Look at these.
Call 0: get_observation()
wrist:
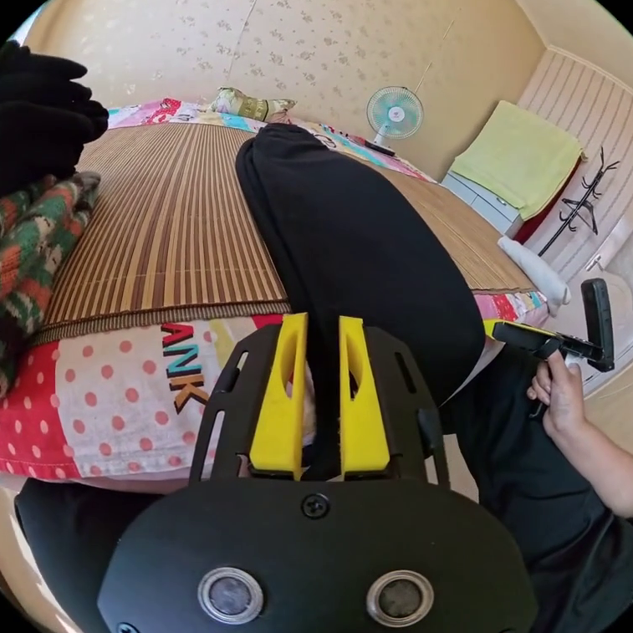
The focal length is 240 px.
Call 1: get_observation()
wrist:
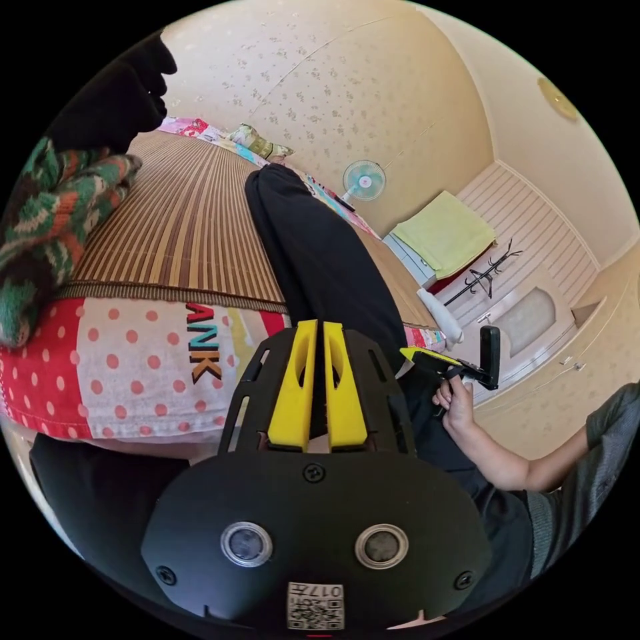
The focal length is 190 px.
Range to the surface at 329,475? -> 5 cm
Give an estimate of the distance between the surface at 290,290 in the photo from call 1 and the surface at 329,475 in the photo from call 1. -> 30 cm
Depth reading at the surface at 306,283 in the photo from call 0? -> 30 cm
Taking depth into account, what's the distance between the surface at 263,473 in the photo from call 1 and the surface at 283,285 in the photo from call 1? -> 30 cm
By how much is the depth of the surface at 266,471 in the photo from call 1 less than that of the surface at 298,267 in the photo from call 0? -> 27 cm
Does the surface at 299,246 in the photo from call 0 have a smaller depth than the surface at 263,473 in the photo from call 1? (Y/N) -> N
